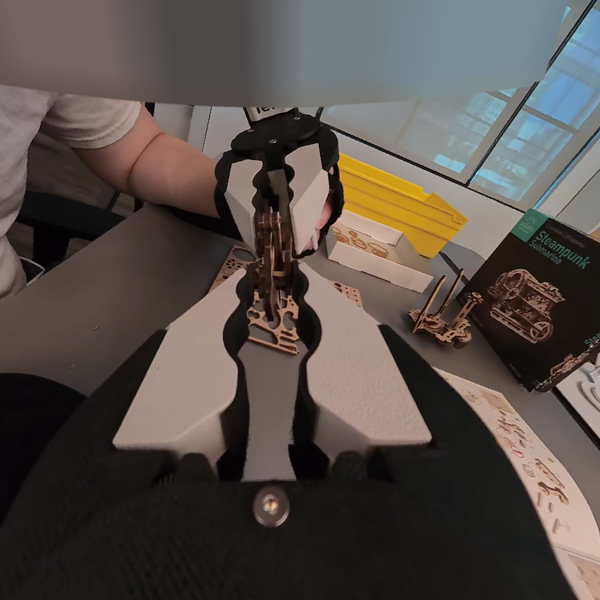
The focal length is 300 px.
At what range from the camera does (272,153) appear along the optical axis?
232mm

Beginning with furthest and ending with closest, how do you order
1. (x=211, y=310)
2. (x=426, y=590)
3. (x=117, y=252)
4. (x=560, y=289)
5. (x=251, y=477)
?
(x=560, y=289)
(x=117, y=252)
(x=251, y=477)
(x=211, y=310)
(x=426, y=590)

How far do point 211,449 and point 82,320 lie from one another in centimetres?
21.0

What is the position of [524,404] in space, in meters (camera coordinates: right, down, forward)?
(0.253, 0.118, 0.375)

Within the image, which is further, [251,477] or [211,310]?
[251,477]

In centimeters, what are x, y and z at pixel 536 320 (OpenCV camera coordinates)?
(29.3, 2.4, 41.0)

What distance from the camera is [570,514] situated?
25.3cm

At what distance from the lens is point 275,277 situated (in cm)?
13.6

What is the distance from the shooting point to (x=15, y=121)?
21.8 cm

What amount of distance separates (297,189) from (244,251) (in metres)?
0.23

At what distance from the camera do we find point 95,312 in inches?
9.04

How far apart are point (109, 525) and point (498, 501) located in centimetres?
6.6

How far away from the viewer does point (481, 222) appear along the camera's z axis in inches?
124.58

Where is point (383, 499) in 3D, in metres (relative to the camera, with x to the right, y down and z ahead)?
(0.013, 0.033, 0.053)

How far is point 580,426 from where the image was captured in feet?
1.27

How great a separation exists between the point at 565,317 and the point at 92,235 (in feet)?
2.17

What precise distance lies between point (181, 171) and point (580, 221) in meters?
3.70

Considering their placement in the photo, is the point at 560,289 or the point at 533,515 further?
the point at 560,289

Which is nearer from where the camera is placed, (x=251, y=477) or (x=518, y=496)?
(x=518, y=496)

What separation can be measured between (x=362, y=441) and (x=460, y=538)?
0.02 meters

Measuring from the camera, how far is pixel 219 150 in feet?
8.55

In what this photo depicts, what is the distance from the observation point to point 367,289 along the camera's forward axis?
0.46 meters

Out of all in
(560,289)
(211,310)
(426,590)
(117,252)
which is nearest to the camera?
(426,590)
